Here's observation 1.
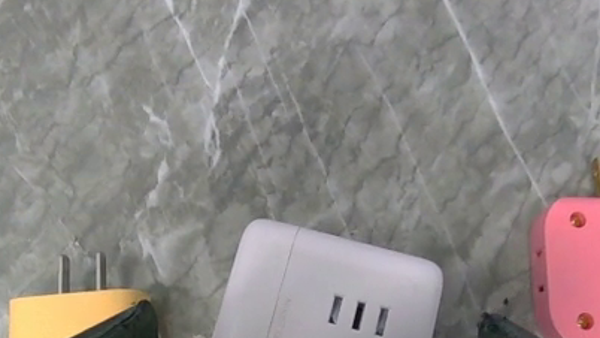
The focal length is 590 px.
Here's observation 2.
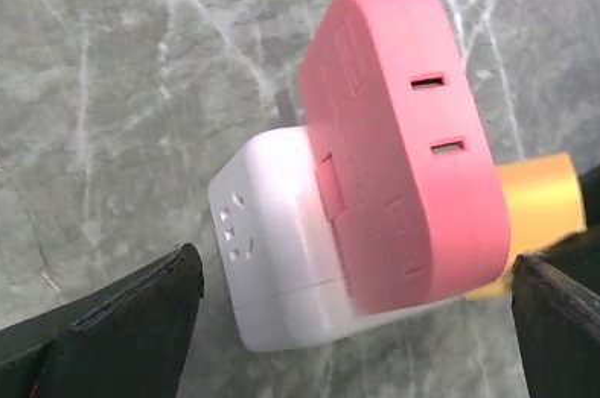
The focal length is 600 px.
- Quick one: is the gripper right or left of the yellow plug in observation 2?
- Left.
